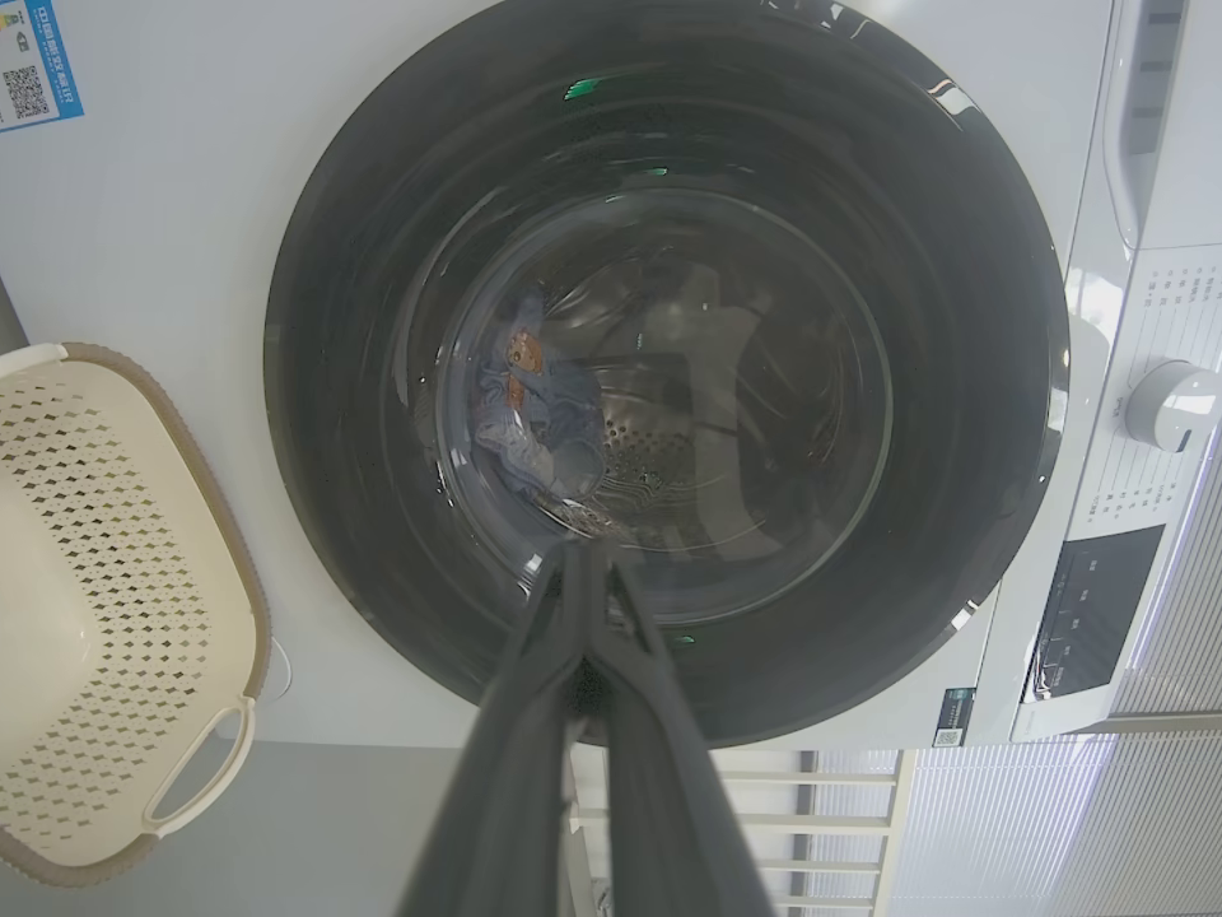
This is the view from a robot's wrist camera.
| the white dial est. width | 6cm |
